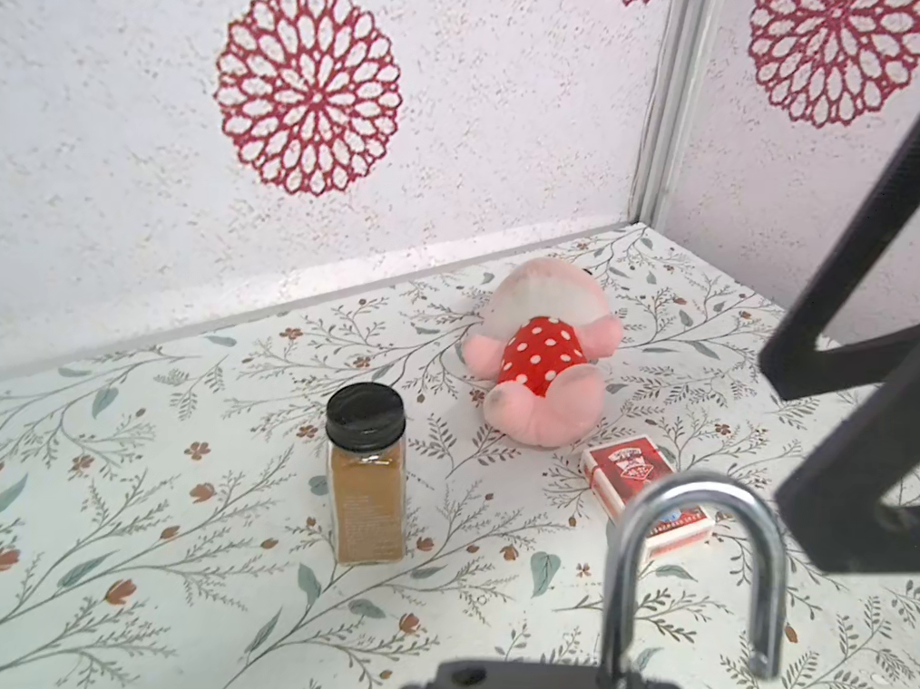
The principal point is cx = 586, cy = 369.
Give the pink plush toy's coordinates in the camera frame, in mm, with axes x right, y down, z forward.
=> (9, -32, 497)
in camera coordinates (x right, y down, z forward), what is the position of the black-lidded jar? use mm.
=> (-96, 23, 333)
